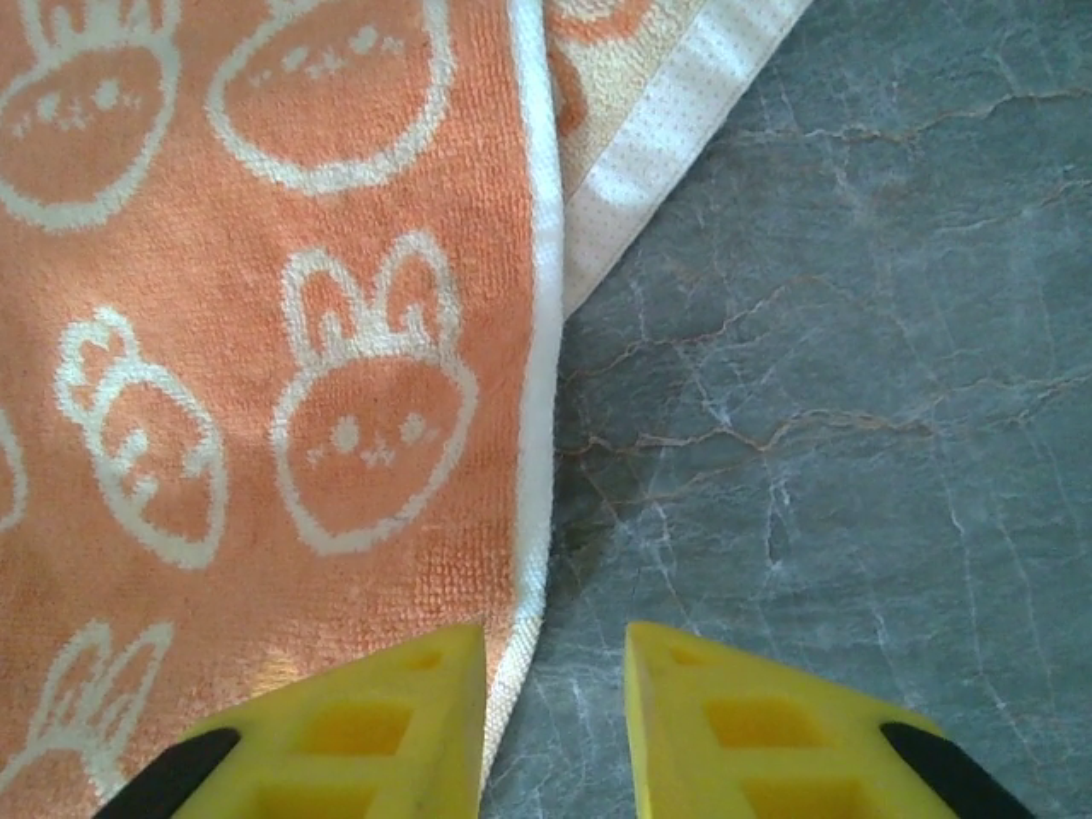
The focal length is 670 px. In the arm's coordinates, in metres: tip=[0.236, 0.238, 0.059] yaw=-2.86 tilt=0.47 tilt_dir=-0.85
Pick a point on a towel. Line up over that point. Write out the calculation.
Towel: pixel (294, 272)
Spot straight below the gripper: (600, 568)
Gap right in the image ≈ -0.061 m
Gap up in the image ≈ 0.060 m
Image right, in the arm's axes = (cos(yaw), sin(yaw)) = (cos(-2.86), sin(-2.86)) = (-0.961, -0.278)
Image up, in the arm's axes = (-sin(yaw), cos(yaw)) = (0.278, -0.961)
Move = gap right × image right + gap up × image up = -0.061 × (-0.961, -0.278) + 0.060 × (0.278, -0.961) = (0.075, -0.041) m
Target = tip + move = (0.236, 0.238) + (0.075, -0.041) = (0.311, 0.197) m
Distance to move = √(0.075² + (-0.041)²) = 0.085 m
Lined up before the move (within 0.02 m)? 0.085 ≥ 0.02, so no
